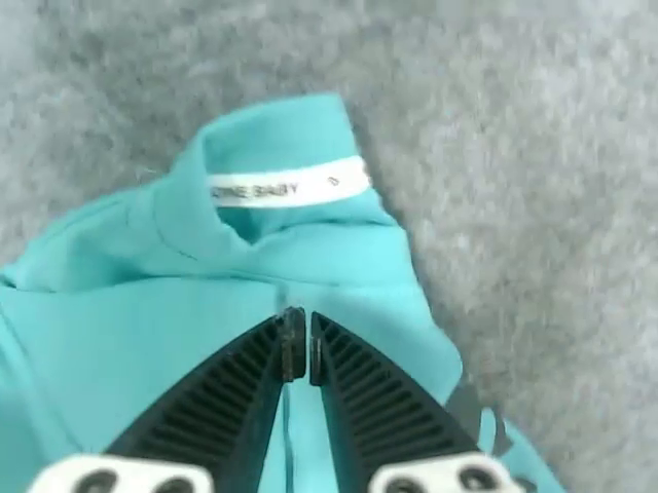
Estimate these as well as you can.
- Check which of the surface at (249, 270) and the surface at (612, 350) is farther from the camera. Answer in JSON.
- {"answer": "surface at (612, 350)"}
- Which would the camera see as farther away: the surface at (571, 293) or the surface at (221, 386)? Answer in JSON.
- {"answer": "surface at (571, 293)"}
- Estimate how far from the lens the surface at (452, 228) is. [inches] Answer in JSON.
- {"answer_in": 6.3}
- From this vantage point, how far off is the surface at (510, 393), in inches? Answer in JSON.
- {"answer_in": 7.0}
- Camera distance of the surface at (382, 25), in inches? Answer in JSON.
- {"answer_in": 5.7}
